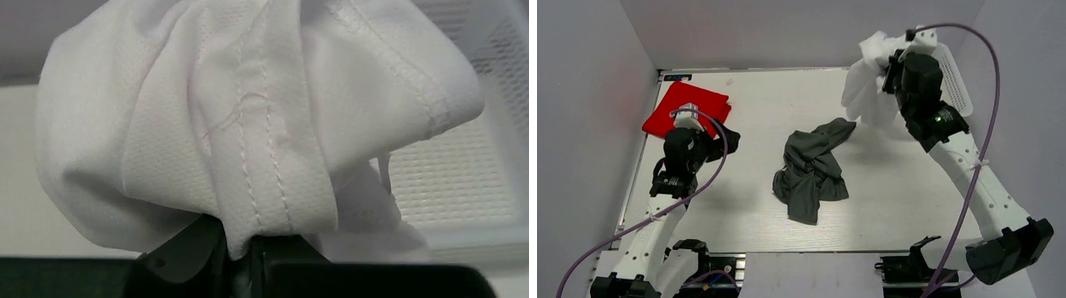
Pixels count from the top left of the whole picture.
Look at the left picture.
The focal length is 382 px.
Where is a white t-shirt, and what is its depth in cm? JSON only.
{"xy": [253, 88], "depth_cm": 9.9}
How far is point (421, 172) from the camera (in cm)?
49.6
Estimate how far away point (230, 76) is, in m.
0.10
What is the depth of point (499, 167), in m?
0.49
